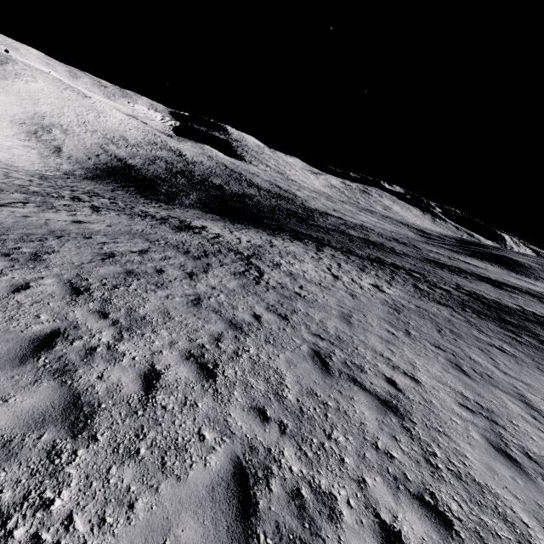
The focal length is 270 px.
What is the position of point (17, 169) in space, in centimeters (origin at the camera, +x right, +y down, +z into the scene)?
(-3744, -1506, 4000)

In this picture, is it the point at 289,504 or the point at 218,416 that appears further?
the point at 218,416

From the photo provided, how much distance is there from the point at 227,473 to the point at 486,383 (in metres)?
9.39

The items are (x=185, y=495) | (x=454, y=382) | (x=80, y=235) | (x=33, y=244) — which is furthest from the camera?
(x=80, y=235)

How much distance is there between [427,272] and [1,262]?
3496 centimetres

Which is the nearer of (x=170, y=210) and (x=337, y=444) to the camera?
(x=337, y=444)

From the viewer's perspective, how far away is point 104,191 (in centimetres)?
4453

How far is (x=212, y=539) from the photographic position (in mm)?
2805

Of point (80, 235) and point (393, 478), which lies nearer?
point (393, 478)

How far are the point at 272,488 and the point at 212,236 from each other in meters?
19.1

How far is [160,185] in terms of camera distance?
6262 cm

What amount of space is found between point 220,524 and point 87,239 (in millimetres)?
11541

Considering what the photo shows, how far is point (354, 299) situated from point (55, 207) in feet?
57.5

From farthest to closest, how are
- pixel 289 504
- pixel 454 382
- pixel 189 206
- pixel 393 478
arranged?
pixel 189 206, pixel 454 382, pixel 393 478, pixel 289 504

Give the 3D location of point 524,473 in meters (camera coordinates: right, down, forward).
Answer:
(4.90, 3.91, 5.29)

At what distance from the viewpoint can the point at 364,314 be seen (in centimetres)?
1208

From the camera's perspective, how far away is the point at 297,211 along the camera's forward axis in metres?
68.4

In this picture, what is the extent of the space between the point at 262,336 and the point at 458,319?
14667mm

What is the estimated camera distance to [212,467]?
3.53 meters

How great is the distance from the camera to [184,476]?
3.31 metres

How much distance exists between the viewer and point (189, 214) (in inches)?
1551

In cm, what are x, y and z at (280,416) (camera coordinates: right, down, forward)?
(14, 251, 475)

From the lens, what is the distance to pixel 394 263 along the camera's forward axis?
3284 centimetres
